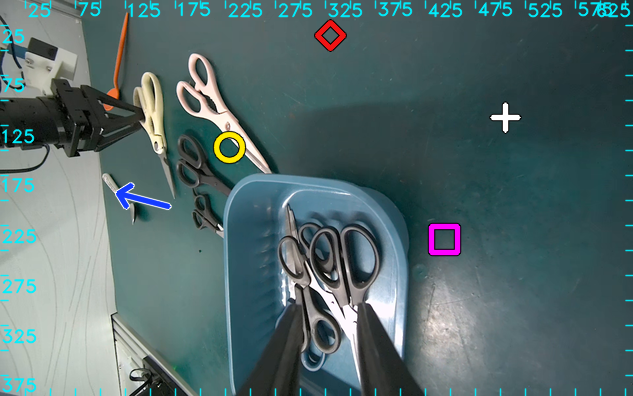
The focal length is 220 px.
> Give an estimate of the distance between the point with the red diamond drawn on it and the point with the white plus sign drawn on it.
15.9 centimetres
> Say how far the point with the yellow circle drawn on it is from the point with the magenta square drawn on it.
26.9 centimetres
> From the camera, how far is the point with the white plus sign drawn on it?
15.1 centimetres
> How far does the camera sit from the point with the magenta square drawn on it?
17.8 centimetres
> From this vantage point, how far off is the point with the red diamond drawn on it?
21.0 centimetres
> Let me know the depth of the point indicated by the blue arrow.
50.0 centimetres
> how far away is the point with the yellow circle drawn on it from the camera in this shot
29.8 centimetres
